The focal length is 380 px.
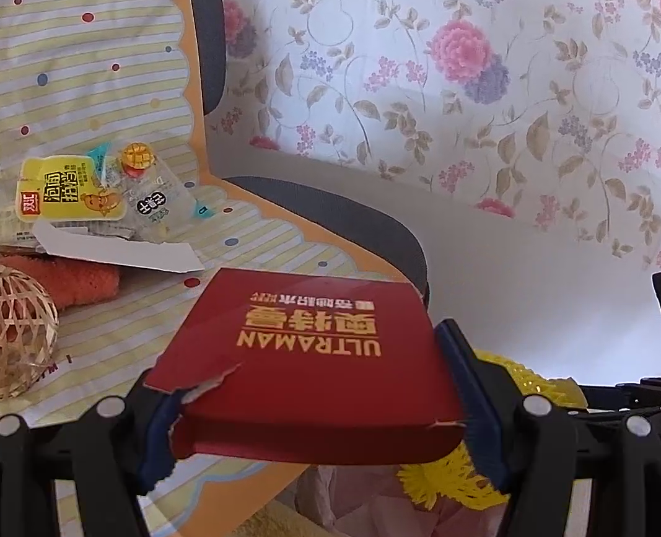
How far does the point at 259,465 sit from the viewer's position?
21.5 centimetres

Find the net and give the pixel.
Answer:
[448,475]

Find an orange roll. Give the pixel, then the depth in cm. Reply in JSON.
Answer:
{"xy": [77, 283], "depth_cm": 26.7}

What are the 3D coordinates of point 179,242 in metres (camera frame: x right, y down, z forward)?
(-0.162, -0.026, 0.388)

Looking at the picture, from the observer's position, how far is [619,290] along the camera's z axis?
0.633 metres

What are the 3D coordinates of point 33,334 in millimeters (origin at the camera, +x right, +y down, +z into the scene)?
(-210, 52, 209)

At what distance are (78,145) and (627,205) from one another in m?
0.879

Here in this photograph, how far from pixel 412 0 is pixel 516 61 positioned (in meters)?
0.209

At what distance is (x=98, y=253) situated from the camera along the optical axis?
11.34 inches

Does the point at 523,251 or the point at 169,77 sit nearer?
the point at 169,77

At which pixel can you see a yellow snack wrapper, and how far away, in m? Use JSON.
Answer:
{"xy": [64, 191], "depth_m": 0.318}

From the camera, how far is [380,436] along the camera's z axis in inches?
3.47

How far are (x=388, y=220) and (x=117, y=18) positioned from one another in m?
0.430

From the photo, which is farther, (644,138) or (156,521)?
(644,138)

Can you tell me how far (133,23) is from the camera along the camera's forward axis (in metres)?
0.362

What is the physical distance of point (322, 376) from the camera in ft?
0.323

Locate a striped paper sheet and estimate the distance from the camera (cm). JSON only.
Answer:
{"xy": [15, 67], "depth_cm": 25.9}

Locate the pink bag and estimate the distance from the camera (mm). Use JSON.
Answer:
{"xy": [374, 500], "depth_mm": 545}

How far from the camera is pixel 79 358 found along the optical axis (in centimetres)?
22.7

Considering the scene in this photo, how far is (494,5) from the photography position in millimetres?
483

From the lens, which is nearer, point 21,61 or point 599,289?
point 21,61
